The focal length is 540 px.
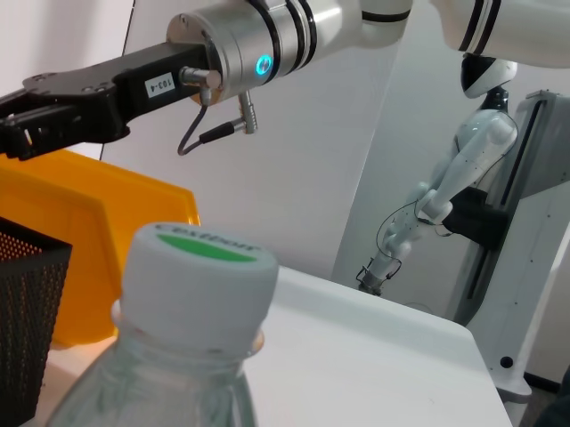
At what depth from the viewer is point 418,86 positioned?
2465mm

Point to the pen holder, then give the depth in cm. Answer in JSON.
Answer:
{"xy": [22, 312], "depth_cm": 28.4}

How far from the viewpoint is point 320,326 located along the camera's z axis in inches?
23.41

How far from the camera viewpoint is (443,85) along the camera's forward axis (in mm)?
2449

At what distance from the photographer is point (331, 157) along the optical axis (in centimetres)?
82.0

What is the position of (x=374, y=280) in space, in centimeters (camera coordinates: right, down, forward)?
(34.3, 23.4, 195.2)

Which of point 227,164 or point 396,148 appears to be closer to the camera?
point 227,164

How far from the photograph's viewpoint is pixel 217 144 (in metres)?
0.832

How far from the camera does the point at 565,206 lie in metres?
1.806

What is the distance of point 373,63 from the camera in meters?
0.792

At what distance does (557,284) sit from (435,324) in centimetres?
223.4

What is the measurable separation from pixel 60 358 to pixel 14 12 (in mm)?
391

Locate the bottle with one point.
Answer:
(197, 266)

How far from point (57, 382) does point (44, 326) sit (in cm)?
7.8

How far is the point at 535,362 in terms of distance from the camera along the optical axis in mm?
2704

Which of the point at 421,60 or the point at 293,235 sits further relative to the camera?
the point at 421,60

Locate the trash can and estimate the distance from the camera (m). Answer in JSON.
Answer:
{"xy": [116, 204], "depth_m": 0.518}

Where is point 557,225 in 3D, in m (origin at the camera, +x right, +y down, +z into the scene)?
(0.924, 0.032, 1.822)

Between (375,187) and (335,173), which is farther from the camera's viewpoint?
(375,187)

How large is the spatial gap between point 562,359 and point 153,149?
2.552 metres
